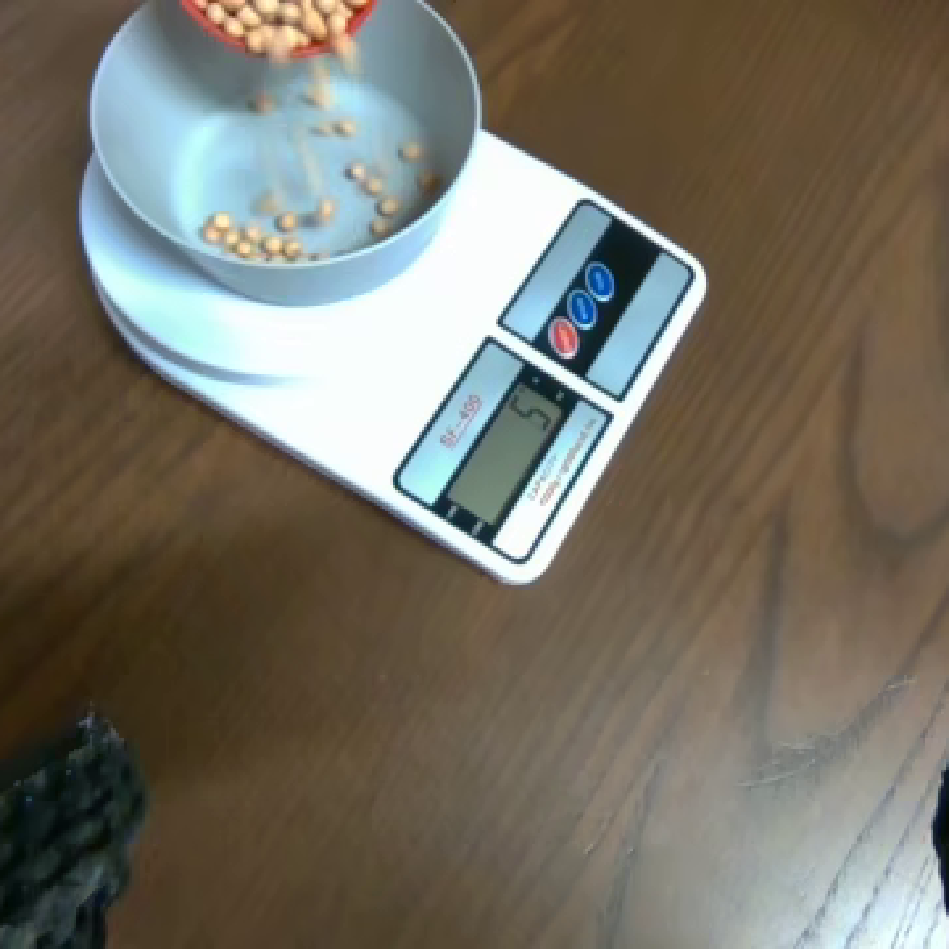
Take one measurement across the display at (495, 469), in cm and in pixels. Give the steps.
Physical size ≈ 5.0 cm
Edges: (469, 510), (542, 397)
Apparent size = √((542 - 469)² + (510 - 397)²) = 135 px
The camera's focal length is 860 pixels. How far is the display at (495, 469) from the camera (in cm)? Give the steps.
Depth = focal length × physical size / apparent size = 860 × 5.0 / 135 = 31.9 cm
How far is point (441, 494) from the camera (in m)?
0.300
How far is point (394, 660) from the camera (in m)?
0.300
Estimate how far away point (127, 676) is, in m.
0.288
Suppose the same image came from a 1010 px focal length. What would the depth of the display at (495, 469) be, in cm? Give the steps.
Depth = focal length × physical size / apparent size = 1010 × 5.0 / 135 = 37.4 cm
